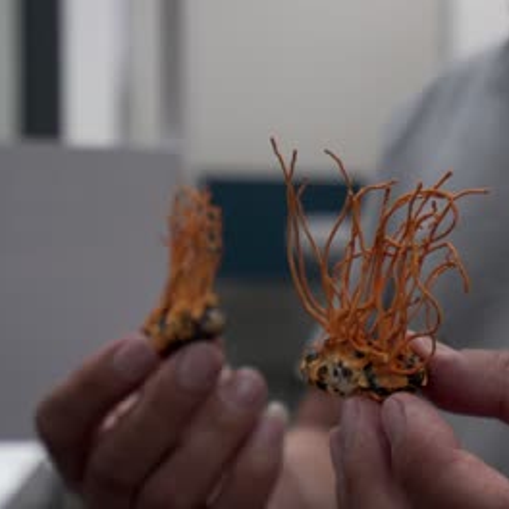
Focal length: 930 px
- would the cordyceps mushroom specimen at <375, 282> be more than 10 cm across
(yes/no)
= no
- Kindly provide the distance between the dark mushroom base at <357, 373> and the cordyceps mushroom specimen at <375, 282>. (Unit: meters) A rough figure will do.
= 0.03
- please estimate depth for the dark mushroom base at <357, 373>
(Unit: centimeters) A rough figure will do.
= 27
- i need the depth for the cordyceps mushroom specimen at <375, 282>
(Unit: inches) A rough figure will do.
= 11
